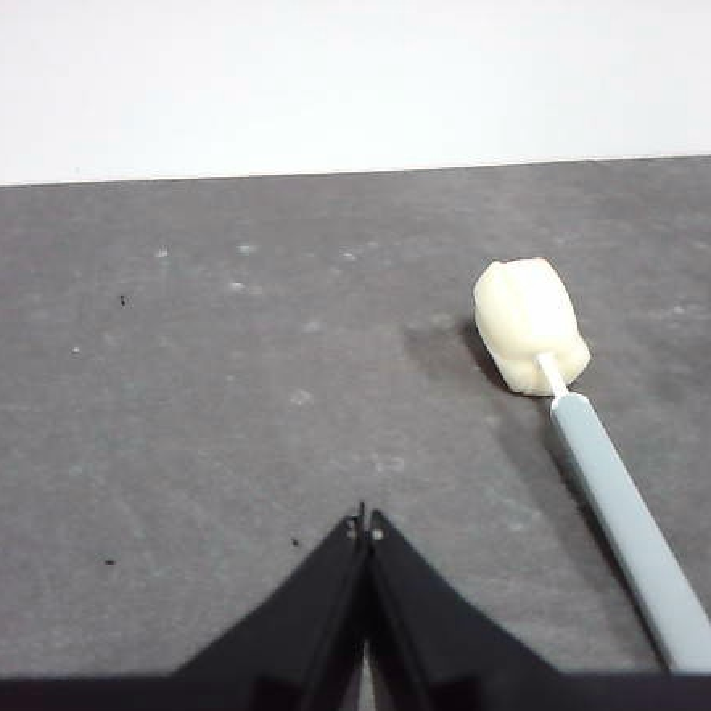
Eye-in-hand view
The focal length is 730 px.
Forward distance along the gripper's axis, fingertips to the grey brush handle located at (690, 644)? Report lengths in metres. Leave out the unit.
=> 0.087
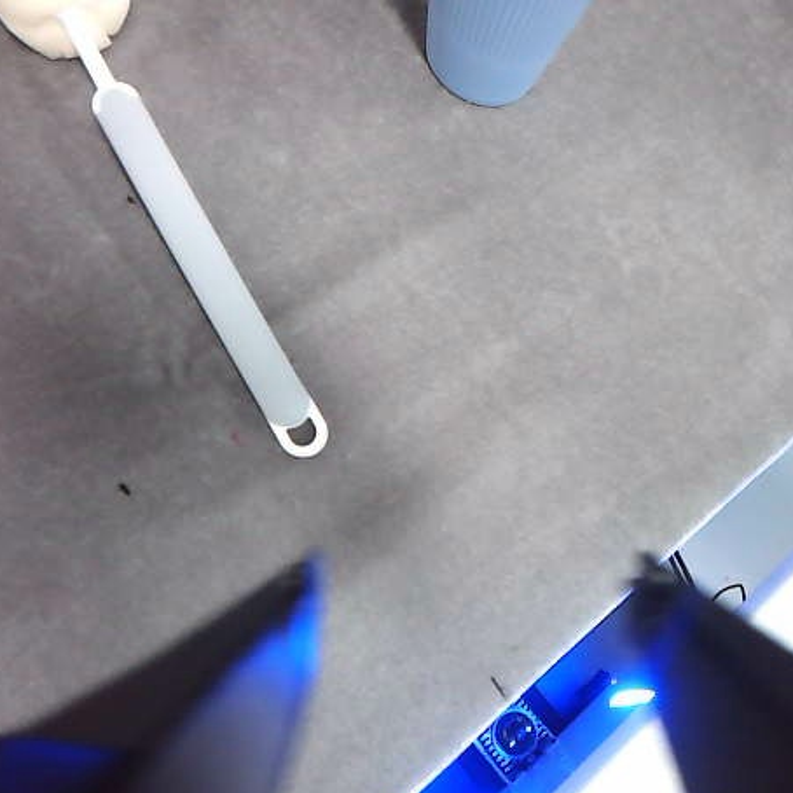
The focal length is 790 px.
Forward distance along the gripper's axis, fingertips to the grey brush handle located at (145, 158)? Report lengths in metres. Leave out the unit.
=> 0.210
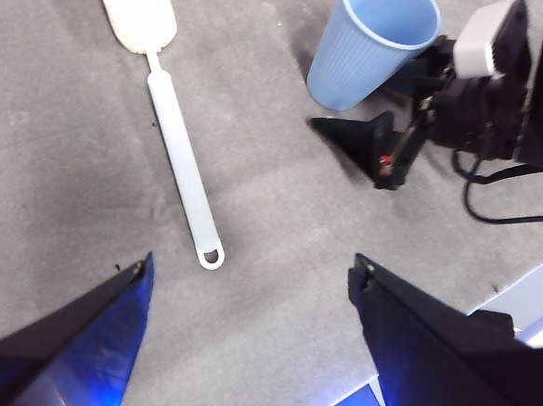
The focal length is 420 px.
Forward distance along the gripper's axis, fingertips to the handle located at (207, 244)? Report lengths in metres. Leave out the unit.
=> 0.163
